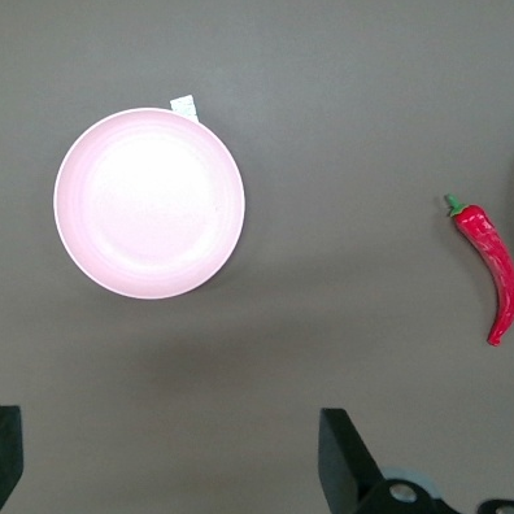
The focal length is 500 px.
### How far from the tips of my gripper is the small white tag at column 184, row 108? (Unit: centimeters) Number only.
41.6

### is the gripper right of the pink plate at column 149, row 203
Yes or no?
Yes.

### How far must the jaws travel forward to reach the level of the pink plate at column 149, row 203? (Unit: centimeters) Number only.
38.1

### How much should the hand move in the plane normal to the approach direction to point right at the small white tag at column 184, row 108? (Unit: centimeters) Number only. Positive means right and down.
-1.1, -15.7

